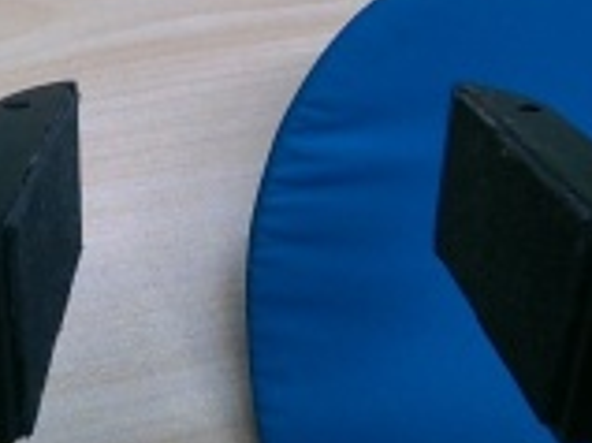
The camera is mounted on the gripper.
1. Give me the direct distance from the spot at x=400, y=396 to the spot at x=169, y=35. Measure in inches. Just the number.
3.8
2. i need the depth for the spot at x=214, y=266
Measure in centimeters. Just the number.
15.8
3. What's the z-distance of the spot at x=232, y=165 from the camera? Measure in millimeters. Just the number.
172
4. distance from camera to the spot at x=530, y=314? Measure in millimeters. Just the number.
89
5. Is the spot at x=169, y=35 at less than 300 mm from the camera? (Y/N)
Y.
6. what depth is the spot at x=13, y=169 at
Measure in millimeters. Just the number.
82
